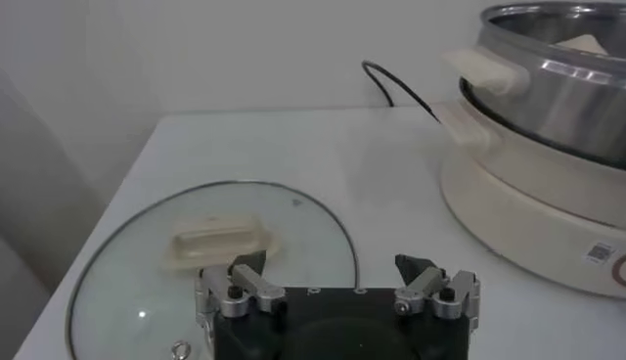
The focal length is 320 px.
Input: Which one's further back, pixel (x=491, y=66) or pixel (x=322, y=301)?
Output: Pixel (x=491, y=66).
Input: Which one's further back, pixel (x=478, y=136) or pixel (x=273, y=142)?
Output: Pixel (x=273, y=142).
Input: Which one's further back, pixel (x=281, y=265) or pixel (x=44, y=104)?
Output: Pixel (x=44, y=104).
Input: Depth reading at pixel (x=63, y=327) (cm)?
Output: 29.3 cm.
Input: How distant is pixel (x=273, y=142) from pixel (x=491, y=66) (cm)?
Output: 35.5 cm.
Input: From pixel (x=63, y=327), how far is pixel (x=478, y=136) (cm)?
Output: 43.0 cm.
